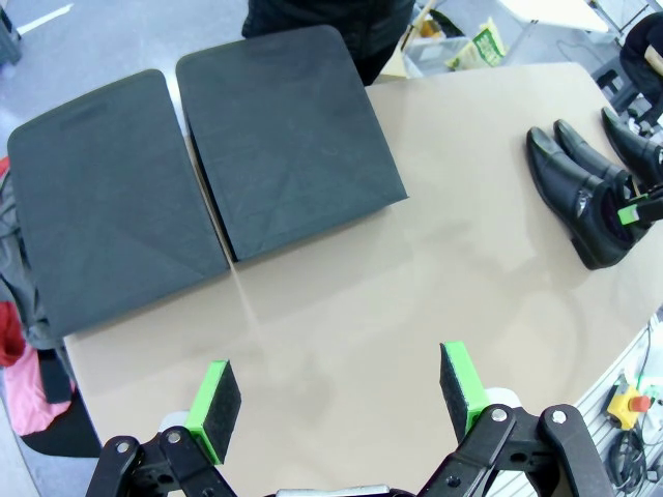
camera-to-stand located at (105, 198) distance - 0.345 m
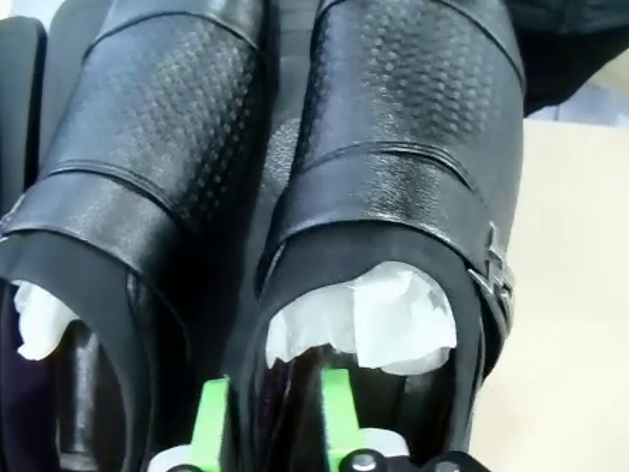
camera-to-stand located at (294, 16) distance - 0.219 m
